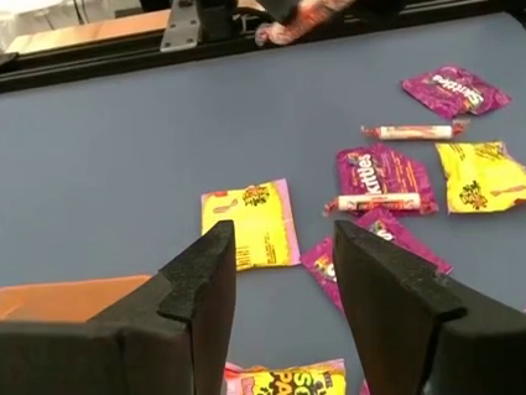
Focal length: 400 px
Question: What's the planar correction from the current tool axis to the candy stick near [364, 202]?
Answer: To line the gripper up with the candy stick near [364, 202] in its own frame, it should move 8.2 centimetres right and 7.4 centimetres down.

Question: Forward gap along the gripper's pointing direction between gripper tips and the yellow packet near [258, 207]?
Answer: Around 20.9 centimetres forward.

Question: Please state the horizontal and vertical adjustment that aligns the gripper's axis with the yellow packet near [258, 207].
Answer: The sideways and vertical offset from the gripper's axis to the yellow packet near [258, 207] is 0.2 centimetres left and 8.3 centimetres down.

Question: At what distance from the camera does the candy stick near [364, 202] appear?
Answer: The candy stick near [364, 202] sits about 32.1 centimetres away.

